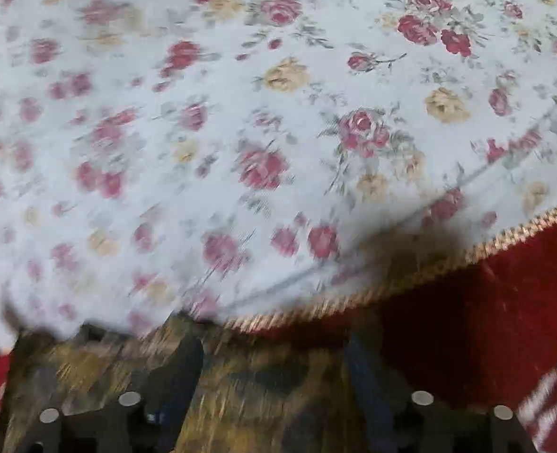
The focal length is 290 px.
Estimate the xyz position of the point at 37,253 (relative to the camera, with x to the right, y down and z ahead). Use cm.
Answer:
(-24.1, 1.7, 21.7)

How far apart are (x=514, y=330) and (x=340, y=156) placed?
15.1 cm

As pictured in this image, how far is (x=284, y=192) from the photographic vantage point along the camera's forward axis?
172 mm

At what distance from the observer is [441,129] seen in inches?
5.80

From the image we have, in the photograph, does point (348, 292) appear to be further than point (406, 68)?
Yes

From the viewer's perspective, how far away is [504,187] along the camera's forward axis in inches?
5.80

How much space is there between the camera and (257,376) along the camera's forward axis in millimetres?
159

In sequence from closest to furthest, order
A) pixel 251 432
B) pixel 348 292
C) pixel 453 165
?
pixel 251 432, pixel 453 165, pixel 348 292

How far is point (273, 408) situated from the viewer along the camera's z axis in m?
0.138

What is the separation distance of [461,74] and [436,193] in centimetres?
8.2

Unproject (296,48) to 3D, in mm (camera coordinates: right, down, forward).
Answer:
(12, -113, 160)

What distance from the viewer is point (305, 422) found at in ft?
0.410

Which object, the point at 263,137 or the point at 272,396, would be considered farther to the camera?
the point at 263,137

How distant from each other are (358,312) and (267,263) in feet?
0.230

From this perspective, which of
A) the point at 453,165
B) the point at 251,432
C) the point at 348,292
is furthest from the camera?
the point at 348,292

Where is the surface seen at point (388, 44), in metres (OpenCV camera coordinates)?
(0.068, -0.116, 0.147)

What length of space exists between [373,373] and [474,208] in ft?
0.450

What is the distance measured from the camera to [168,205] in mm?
185

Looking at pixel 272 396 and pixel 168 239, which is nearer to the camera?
pixel 272 396

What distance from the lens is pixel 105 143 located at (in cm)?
18.7

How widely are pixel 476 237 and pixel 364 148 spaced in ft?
0.319

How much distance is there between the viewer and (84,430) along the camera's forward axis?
51 mm

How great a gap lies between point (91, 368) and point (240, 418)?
0.163 metres
